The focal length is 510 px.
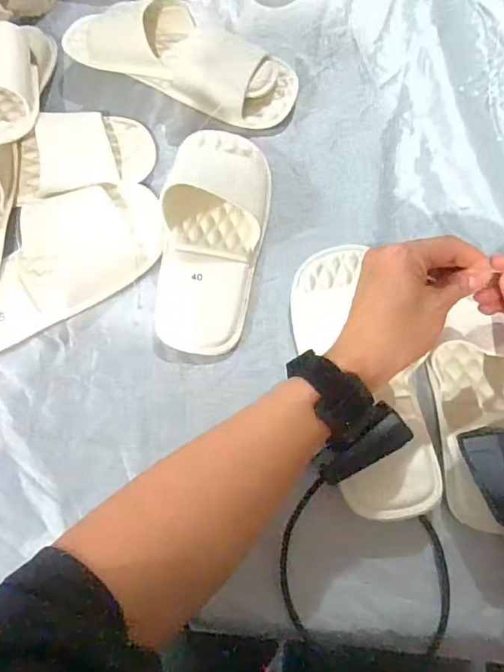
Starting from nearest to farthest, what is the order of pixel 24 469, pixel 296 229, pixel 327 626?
pixel 327 626
pixel 24 469
pixel 296 229

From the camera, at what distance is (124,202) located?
1.617ft

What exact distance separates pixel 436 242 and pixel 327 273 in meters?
0.128

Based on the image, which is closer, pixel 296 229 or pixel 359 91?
pixel 296 229

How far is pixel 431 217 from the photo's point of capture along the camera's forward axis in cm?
50.3

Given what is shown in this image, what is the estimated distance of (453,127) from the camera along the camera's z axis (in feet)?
1.794

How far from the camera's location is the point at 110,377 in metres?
0.438

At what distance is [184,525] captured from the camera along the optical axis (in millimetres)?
292

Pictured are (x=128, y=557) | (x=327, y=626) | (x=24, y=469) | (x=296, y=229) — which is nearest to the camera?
(x=128, y=557)

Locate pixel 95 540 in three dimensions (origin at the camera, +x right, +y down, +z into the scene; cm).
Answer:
(-8.4, 11.0, 27.2)

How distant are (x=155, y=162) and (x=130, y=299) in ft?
0.513

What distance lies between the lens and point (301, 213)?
506 mm

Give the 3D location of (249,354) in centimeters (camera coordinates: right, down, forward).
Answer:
(-0.2, 1.6, 44.3)

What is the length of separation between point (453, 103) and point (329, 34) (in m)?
0.172

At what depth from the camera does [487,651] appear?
357mm

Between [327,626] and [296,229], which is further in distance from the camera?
[296,229]

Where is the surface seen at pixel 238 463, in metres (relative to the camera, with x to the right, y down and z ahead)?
(-0.008, 0.079, 0.314)

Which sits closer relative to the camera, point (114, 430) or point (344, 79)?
point (114, 430)

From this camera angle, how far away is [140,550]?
0.278m

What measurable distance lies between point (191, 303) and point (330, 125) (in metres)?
0.265

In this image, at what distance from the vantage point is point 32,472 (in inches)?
15.95

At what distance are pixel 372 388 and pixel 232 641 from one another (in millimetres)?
201

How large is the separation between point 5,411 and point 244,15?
0.532 meters
